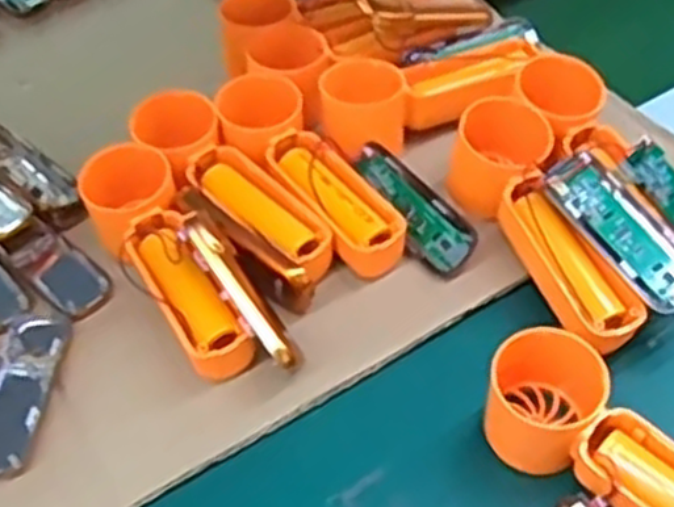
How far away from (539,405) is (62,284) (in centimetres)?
22.9

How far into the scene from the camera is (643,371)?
416mm

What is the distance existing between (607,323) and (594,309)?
0.01m

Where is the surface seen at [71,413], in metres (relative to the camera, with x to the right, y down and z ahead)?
(-0.117, 0.070, 0.420)

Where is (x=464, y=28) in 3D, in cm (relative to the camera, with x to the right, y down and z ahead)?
(7.3, -12.9, 54.3)

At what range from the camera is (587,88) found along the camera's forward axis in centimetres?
47.3

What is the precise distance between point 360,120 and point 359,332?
4.50 inches

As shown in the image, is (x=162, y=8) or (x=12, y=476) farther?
(x=162, y=8)

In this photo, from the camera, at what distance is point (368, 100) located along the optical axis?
48.3 cm

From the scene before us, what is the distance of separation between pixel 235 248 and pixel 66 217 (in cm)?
10.9

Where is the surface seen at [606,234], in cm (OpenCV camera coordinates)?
(11.8, -0.8, 42.0)

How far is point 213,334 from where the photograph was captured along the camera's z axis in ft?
1.34

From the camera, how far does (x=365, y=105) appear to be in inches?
18.98

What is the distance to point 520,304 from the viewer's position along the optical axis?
1.425 feet

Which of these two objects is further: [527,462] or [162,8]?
[162,8]

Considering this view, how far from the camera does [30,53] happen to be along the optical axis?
1.964ft

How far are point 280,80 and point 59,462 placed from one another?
21.6 cm

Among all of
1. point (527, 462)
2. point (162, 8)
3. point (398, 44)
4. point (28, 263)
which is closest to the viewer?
point (527, 462)

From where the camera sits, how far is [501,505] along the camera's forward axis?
38.0 centimetres

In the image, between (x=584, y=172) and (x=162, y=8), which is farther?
(x=162, y=8)

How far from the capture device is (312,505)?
0.38 meters

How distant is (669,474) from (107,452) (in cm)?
22.7

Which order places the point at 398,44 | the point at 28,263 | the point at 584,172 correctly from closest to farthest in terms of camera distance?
the point at 584,172 < the point at 28,263 < the point at 398,44
